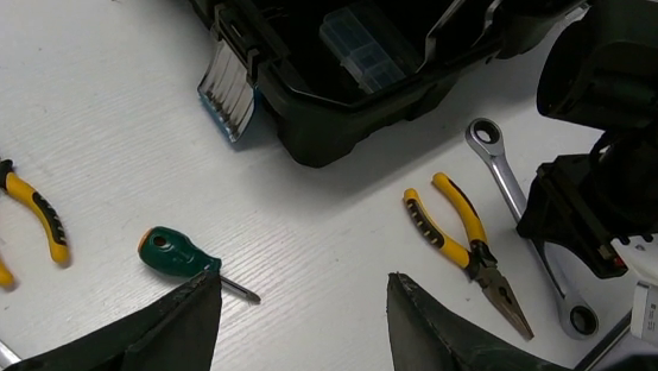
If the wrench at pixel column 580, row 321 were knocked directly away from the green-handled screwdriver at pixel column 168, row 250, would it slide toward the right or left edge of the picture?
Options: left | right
right
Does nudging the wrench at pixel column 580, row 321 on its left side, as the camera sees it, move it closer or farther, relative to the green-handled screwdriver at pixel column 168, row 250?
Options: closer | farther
farther
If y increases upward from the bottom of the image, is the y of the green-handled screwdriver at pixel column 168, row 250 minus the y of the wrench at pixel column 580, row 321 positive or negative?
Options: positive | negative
positive
